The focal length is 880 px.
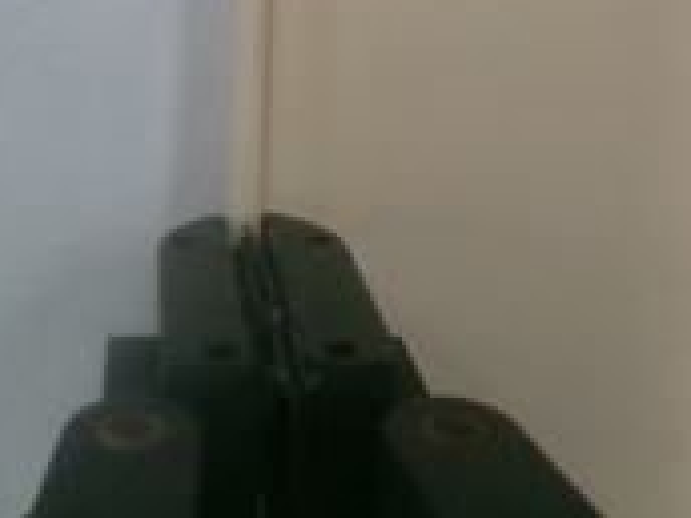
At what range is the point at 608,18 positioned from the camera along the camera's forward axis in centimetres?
12.1

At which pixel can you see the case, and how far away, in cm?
[560, 158], 11.5 cm

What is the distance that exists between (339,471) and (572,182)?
5.4 centimetres

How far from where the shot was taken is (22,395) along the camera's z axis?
10.6 cm

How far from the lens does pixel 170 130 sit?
0.113 metres

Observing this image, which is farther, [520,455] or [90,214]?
[90,214]

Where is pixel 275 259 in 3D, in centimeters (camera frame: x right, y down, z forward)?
(-0.8, 0.0, 9.1)

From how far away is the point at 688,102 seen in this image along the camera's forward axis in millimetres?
121

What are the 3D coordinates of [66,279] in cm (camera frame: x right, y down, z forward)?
(-3.6, 0.3, 10.9)

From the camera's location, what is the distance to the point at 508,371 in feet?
0.357

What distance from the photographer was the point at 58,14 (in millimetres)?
114

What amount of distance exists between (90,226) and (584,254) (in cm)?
6.1

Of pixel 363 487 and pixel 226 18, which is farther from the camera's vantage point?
pixel 226 18

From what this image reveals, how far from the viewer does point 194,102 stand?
112mm

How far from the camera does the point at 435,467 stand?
0.220ft

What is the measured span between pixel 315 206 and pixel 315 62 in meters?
0.018

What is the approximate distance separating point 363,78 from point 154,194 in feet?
0.100
